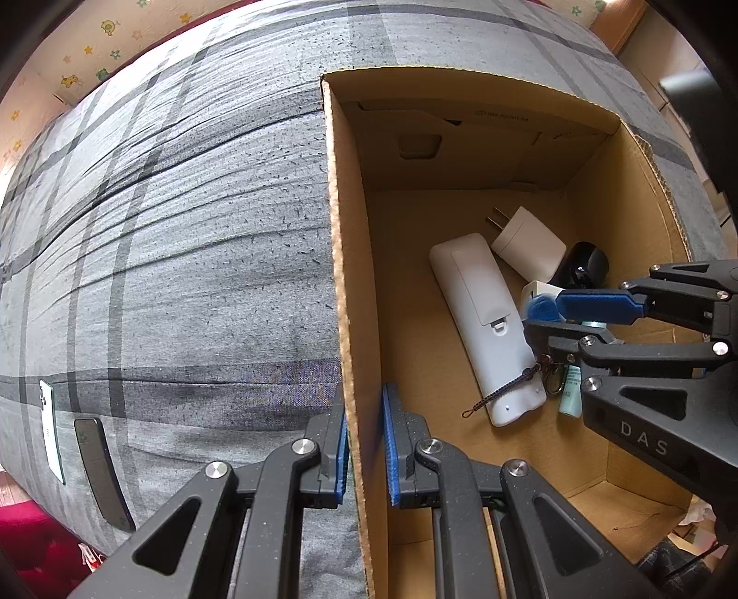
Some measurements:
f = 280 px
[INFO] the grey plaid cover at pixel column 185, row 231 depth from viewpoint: 0.229 m
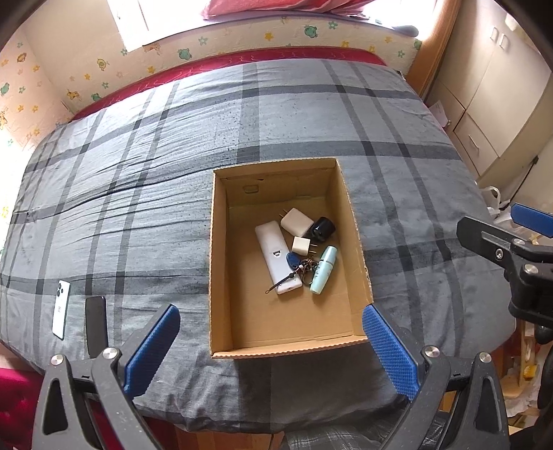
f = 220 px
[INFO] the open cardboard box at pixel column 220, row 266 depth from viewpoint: 0.327 m
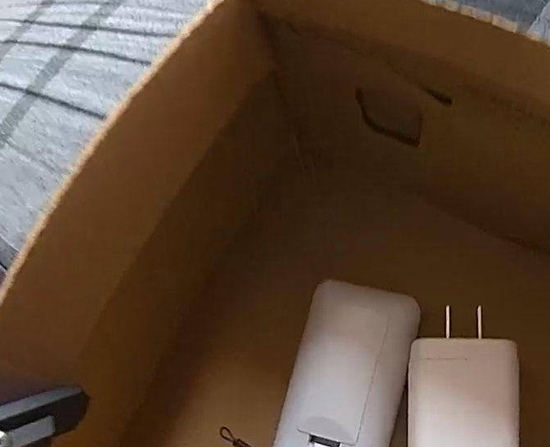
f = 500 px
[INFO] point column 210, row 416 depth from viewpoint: 0.213 m
